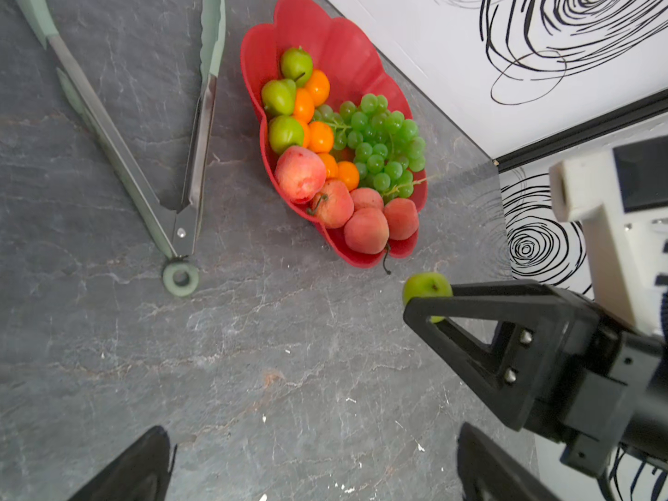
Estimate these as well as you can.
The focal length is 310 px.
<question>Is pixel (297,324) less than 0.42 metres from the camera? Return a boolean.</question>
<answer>true</answer>
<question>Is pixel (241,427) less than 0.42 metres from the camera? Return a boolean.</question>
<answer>true</answer>
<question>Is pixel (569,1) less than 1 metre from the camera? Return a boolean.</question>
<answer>true</answer>
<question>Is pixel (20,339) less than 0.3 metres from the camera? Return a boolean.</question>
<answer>true</answer>
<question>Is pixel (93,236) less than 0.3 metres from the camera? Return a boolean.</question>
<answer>true</answer>
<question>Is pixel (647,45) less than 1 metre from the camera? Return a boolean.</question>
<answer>true</answer>
